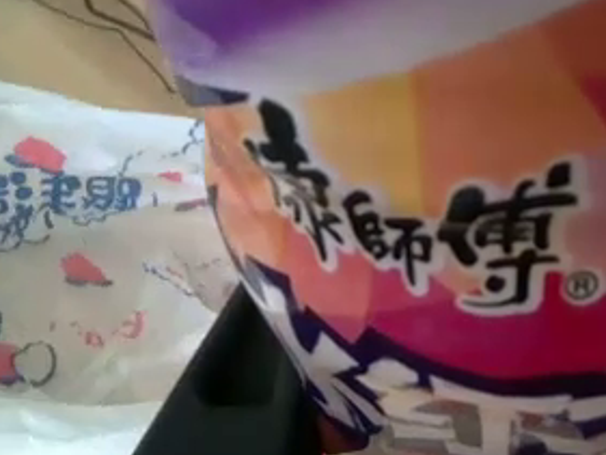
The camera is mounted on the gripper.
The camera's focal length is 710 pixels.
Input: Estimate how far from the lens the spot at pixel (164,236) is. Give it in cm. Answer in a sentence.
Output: From the lens, the spot at pixel (164,236) is about 37.8 cm away.
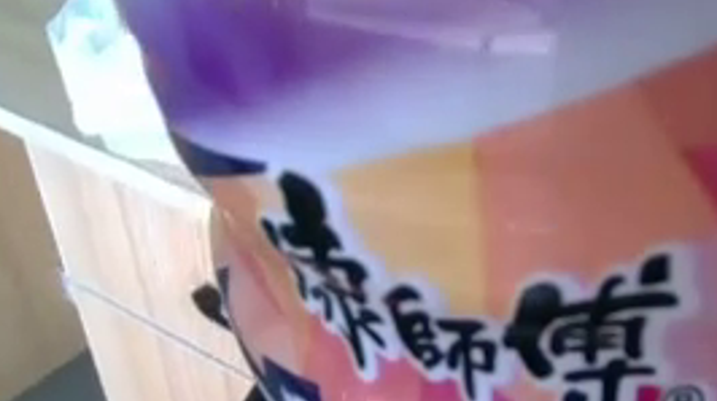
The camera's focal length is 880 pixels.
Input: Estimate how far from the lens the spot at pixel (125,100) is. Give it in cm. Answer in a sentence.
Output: From the lens, the spot at pixel (125,100) is about 48.7 cm away.
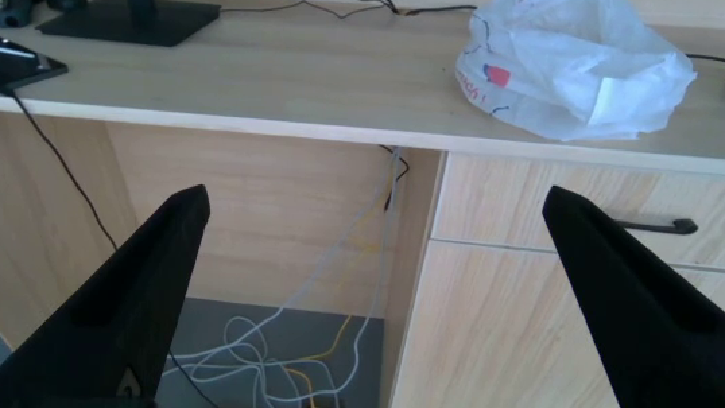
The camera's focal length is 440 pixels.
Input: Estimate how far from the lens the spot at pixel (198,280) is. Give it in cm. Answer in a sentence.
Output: From the lens, the spot at pixel (198,280) is about 134.4 cm away.
